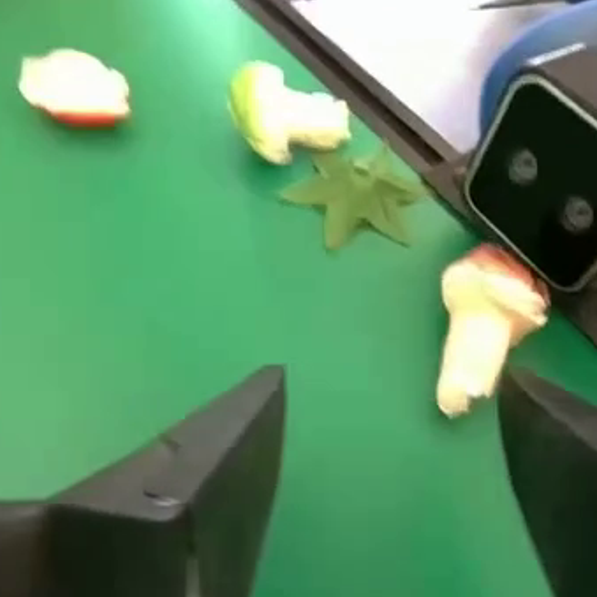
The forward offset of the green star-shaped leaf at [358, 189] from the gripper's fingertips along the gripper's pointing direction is 7.5 cm.
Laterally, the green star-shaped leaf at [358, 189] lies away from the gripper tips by 0.6 cm to the left.
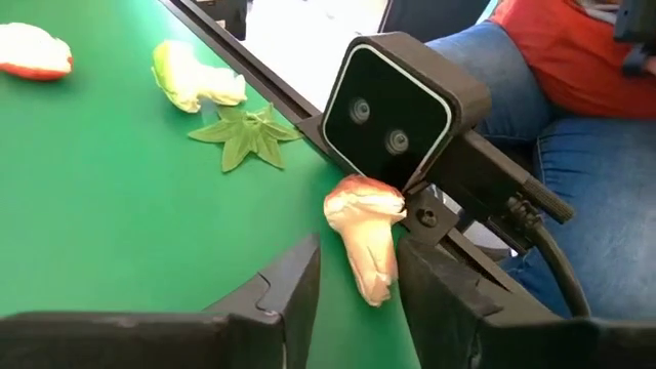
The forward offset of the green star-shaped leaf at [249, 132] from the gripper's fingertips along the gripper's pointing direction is 4.1 cm.
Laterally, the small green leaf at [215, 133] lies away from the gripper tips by 5.8 cm to the left.
